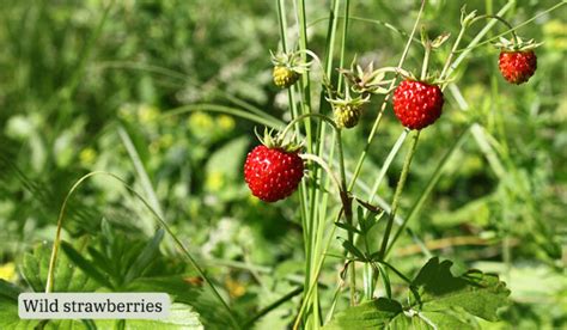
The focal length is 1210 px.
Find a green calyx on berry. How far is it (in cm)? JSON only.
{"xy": [366, 79], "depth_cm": 25.2}
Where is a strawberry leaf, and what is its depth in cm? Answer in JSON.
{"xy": [459, 291], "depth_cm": 26.1}
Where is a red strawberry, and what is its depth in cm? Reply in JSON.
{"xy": [273, 172], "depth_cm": 24.7}
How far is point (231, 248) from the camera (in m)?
0.38
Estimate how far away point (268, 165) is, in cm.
24.8
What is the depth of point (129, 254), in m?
0.30
